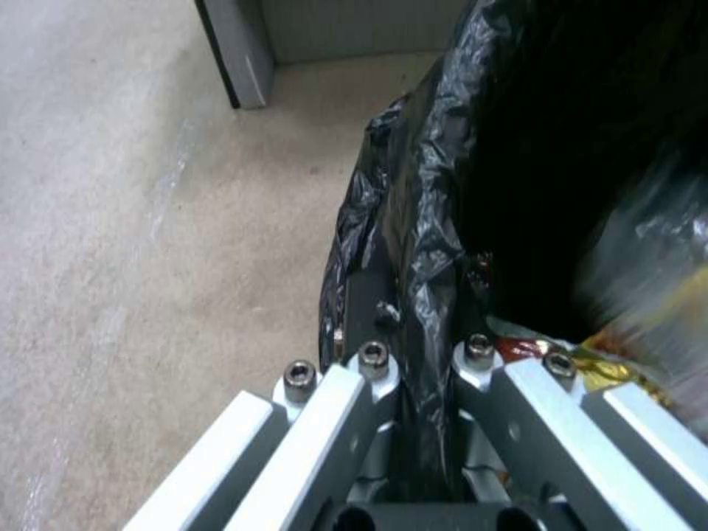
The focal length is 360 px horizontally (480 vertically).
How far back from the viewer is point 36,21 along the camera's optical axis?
97.1cm

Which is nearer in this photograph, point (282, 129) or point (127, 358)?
point (127, 358)

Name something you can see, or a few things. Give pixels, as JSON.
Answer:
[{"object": "black bag liner", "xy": [424, 220]}]

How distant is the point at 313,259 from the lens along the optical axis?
0.457m

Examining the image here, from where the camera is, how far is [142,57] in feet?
2.595

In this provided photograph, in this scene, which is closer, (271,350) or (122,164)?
(271,350)

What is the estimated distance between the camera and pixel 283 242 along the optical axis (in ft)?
1.565

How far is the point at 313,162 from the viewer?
0.543 m

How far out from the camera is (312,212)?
0.496 meters

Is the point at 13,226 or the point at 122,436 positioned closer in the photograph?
the point at 122,436

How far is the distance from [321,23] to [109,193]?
42.0 centimetres

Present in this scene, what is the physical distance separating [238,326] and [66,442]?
20.5 cm

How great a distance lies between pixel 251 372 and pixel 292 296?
0.083 m

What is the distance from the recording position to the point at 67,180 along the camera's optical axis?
61.2 centimetres

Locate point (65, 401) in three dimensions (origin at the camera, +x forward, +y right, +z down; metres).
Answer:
(0.410, -0.336, 0.116)

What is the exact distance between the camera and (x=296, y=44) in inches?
25.70

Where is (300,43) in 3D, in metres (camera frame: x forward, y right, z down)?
(0.651, -0.096, -0.311)
